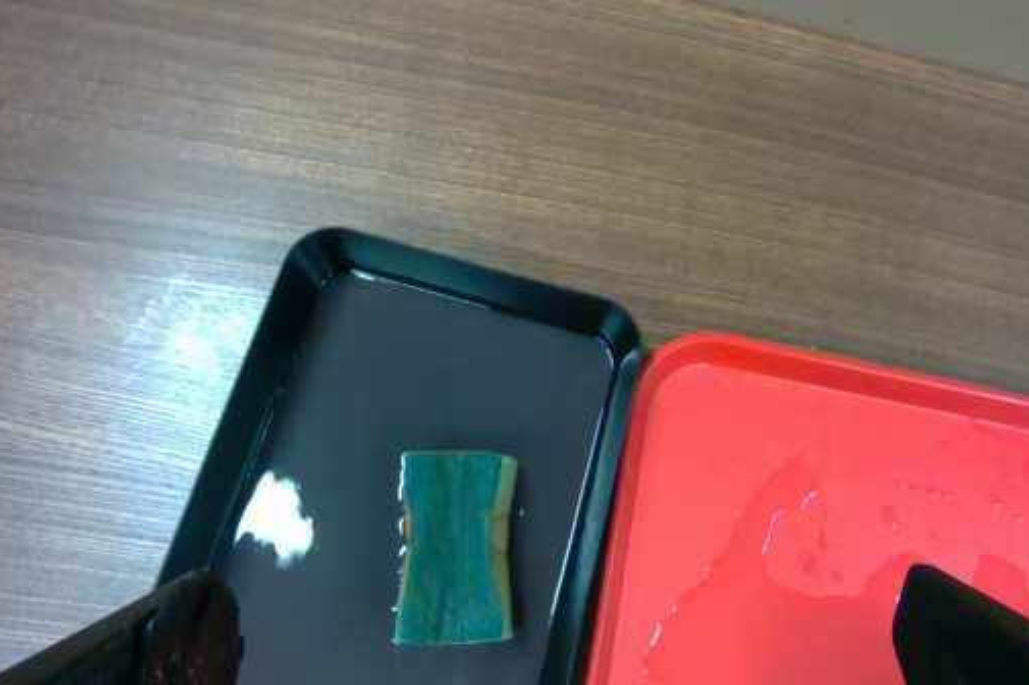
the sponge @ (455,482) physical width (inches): 1.9
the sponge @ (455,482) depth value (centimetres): 32.4
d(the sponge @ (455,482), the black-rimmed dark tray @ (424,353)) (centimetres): 8.1
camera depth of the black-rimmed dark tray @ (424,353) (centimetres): 36.8
